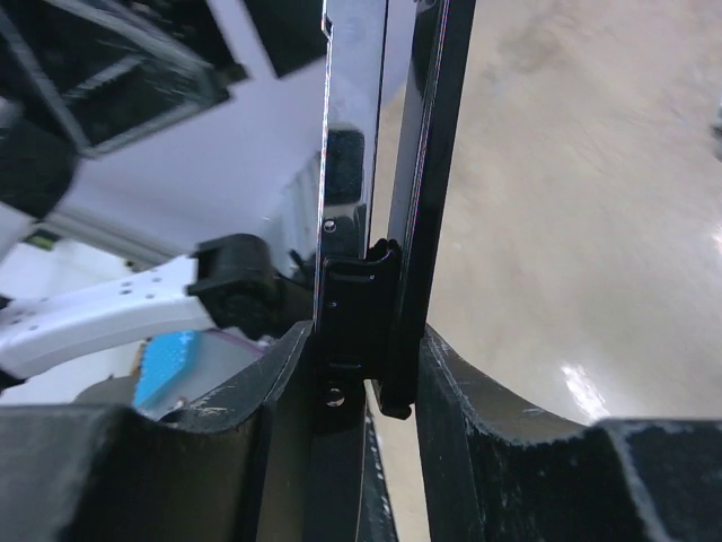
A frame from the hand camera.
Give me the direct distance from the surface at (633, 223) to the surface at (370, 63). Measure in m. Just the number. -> 0.252
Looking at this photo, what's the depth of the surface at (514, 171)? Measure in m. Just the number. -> 0.384
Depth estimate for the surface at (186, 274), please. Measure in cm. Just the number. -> 41.2
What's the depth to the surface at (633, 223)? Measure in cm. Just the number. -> 29.1
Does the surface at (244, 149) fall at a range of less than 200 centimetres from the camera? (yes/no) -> Yes
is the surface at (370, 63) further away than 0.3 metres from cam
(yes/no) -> No
